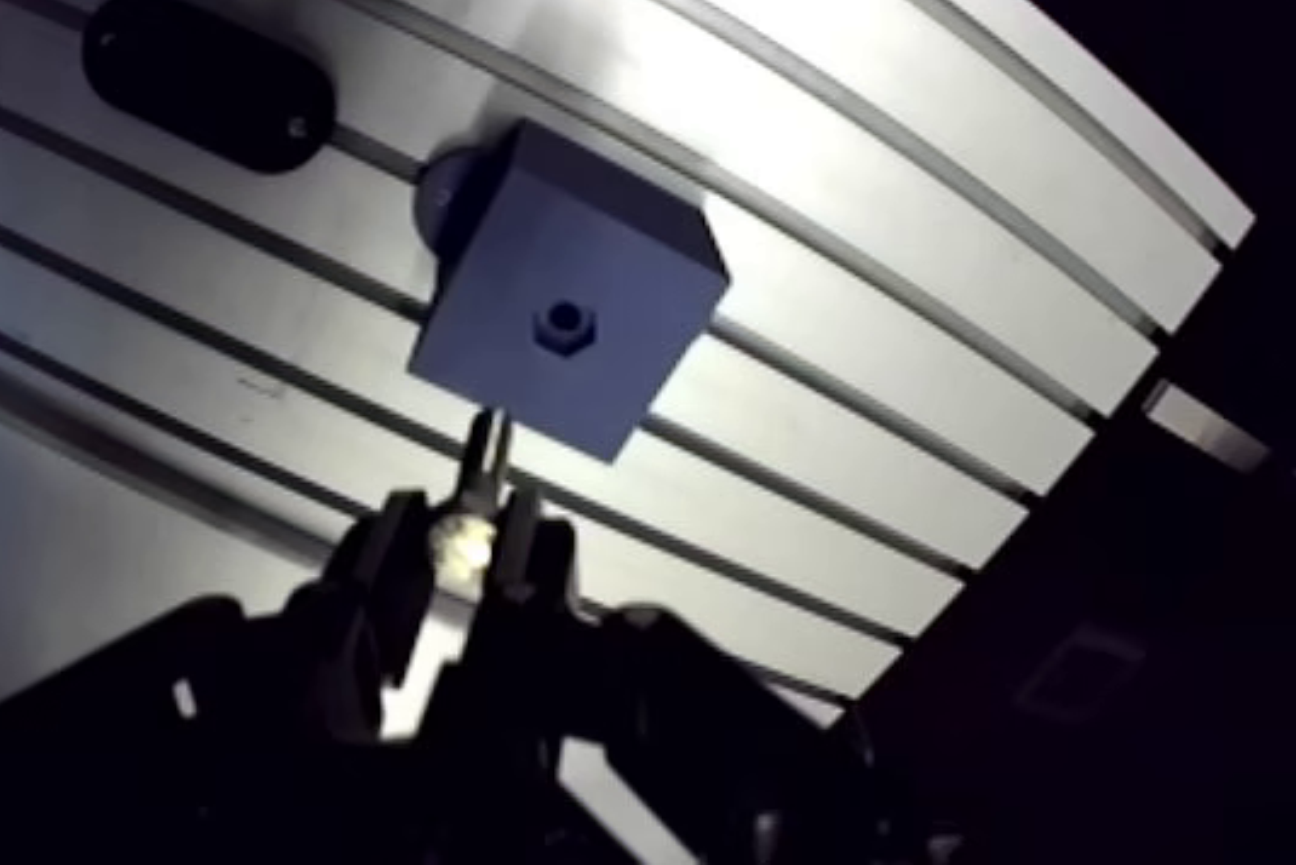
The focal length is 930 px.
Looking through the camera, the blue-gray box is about 27 cm away.
